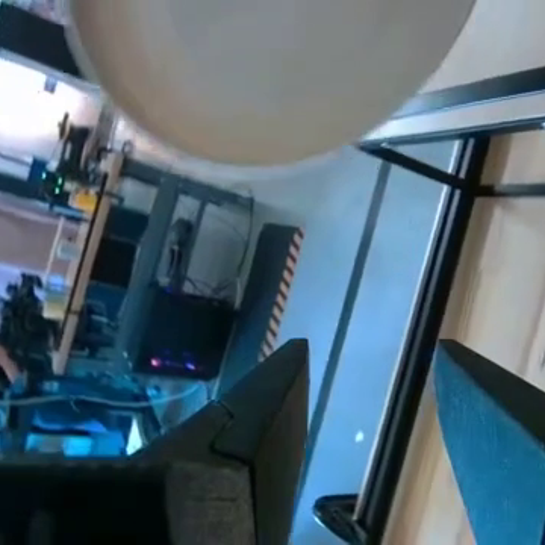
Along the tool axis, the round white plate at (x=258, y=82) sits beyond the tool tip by 0.149 m.
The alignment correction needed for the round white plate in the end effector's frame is 0.046 m to the left and 0.063 m up.
